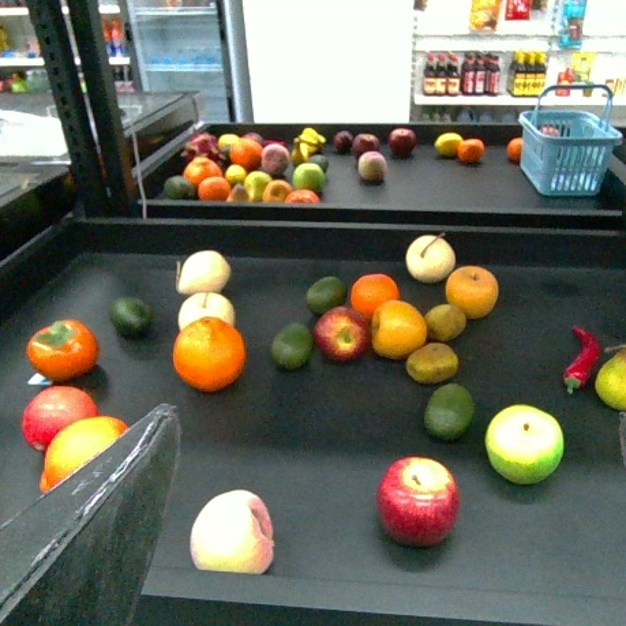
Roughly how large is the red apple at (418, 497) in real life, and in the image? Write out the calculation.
Real span ≈ 8.2 cm
Edges: (418, 457), (418, 546)
Span in pixels = 546 - 457 = 89 px
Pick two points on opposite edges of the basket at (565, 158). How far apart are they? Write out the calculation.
Real span ≈ 24.3 cm
Edges: (524, 140), (621, 140)
Span in pixels = 621 - 524 = 97 px
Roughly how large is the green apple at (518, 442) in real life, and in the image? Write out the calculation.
Real span ≈ 8.2 cm
Edges: (488, 427), (559, 462)
Span in pixels = √((559 - 488)² + (462 - 427)²) = 79 px
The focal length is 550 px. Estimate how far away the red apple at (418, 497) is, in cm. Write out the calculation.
Distance = focal length × real span / span in pixels = 550 × 8.2 / 89 = 50.7 cm
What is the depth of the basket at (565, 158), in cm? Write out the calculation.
Distance = focal length × real span / span in pixels = 550 × 24.3 / 97 = 137.8 cm
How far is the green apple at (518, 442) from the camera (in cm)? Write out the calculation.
Distance = focal length × real span / span in pixels = 550 × 8.2 / 79 = 57.1 cm
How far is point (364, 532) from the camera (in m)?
0.55
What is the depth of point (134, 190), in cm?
112.9
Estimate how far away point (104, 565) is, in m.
0.08
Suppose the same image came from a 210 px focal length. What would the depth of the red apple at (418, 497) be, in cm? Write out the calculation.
Distance = focal length × real span / span in pixels = 210 × 8.2 / 89 = 19.3 cm
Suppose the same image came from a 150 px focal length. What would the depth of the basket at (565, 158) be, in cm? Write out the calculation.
Distance = focal length × real span / span in pixels = 150 × 24.3 / 97 = 37.6 cm
